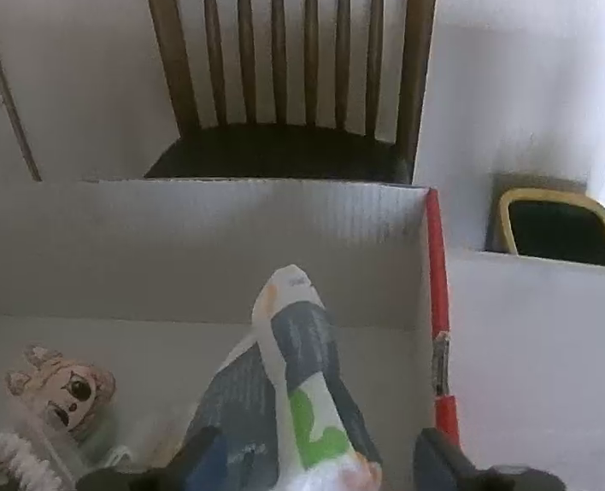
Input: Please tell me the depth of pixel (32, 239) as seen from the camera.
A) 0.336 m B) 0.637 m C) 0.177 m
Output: A
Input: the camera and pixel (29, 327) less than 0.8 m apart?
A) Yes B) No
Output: A
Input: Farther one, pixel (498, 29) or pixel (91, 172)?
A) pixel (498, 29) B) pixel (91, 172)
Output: B
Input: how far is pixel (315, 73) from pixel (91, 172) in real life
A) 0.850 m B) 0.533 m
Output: B
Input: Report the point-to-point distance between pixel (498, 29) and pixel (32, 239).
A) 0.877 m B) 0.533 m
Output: A
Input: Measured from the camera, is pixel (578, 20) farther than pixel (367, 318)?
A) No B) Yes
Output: B
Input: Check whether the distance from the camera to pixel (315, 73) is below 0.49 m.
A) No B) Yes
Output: A
